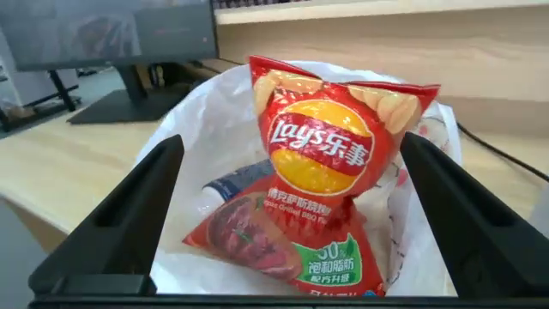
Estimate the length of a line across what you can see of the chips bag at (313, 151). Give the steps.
True size: about 14.1 cm
Endpoints: (280, 278), (332, 83)
Size in pixels = sqrt((332 - 280)^2 + (278 - 83)^2) = 202 px
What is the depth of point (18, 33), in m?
0.601
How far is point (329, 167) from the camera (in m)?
0.175
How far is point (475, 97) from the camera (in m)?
0.473
